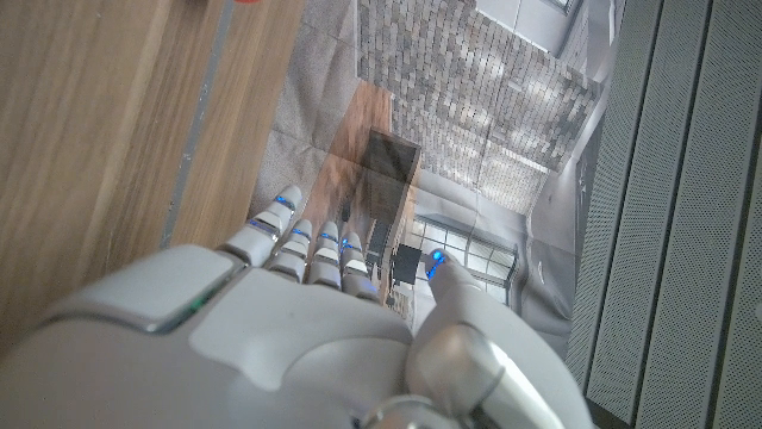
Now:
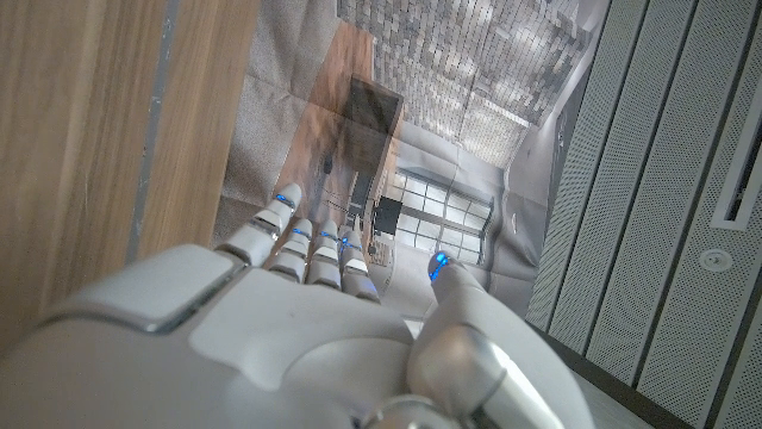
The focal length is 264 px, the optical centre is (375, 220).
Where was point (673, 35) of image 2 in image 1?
[683, 83]
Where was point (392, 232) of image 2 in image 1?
[411, 282]
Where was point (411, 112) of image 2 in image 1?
[428, 161]
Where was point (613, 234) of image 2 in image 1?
[648, 282]
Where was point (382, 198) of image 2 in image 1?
[401, 246]
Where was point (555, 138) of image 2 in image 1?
[576, 184]
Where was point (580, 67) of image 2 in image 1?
[595, 115]
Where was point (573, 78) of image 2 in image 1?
[589, 125]
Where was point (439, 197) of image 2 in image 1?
[460, 244]
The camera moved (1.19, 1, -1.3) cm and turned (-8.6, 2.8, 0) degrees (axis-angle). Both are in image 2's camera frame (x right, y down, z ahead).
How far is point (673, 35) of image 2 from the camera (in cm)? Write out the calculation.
In image 1: (683, 83)
Lens distortion: small, but non-square pixels can throw off triangulation
Estimated depth ≈ 116.7 cm
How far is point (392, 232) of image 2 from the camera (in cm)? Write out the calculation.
In image 1: (411, 282)
Lens distortion: small
Corrected for the turn = (411, 282) rotated by (8.6, -2.8, 0) degrees = (397, 241)
Shift in y = 241 - 232 = 9 px, too small to triangulate
Estimated depth ≈ 61.5 cm
